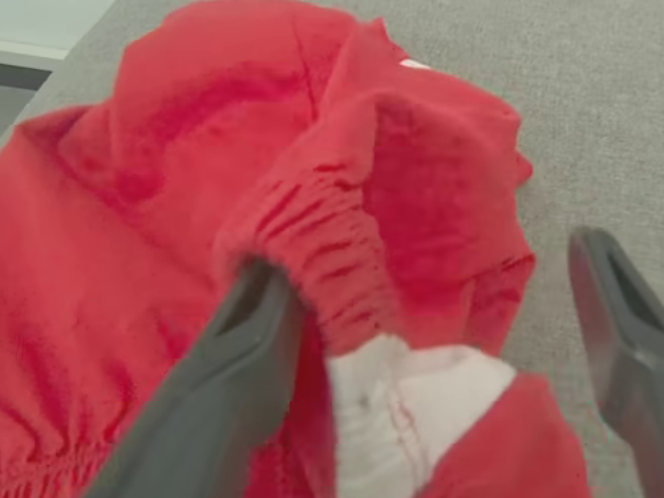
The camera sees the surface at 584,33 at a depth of 28.8 cm.
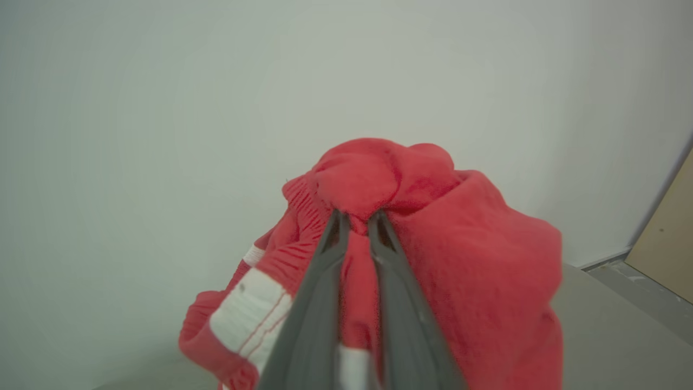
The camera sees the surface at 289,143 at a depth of 47.2 cm.
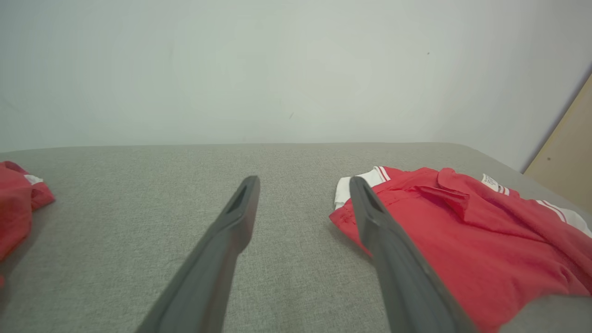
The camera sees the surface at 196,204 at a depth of 25.2 cm.
